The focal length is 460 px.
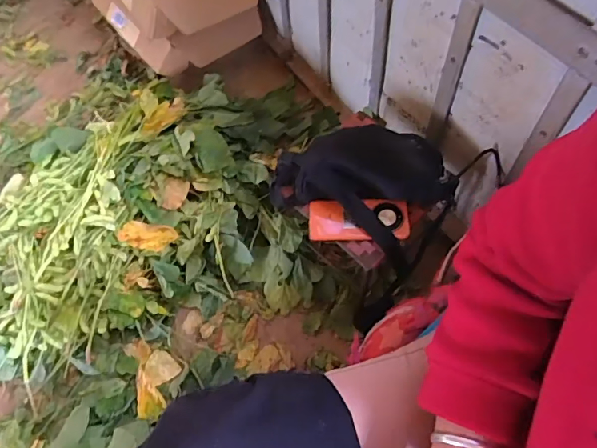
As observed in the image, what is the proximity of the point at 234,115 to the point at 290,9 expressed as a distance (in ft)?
1.047

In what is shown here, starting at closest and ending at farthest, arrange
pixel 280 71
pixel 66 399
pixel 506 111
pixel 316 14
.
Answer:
pixel 506 111
pixel 66 399
pixel 316 14
pixel 280 71

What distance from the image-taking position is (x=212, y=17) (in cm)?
103.3

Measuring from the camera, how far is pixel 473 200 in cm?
80.6

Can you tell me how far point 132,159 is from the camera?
2.922 ft

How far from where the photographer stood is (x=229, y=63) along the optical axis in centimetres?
120.6

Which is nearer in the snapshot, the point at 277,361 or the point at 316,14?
the point at 277,361

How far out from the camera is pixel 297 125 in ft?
3.614

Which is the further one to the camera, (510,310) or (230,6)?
(230,6)

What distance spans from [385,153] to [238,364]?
1.572ft

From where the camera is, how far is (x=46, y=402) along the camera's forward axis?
2.757 feet

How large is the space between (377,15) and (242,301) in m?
0.589

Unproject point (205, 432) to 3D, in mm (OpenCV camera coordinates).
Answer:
(-79, 177, 387)

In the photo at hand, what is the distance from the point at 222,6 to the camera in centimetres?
104.2

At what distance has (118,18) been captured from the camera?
1.129m

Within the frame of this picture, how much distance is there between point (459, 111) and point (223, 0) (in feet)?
2.057

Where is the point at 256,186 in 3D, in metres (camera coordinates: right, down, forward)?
(-0.086, -0.078, 0.937)

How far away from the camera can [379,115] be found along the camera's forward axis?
947 millimetres

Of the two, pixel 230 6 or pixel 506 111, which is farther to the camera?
pixel 230 6

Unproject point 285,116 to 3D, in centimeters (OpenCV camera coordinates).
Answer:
(-3.2, -26.0, 110.3)

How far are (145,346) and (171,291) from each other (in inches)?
5.06

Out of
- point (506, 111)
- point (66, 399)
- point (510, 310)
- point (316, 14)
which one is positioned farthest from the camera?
point (316, 14)

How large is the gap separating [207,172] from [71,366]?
1.469 feet
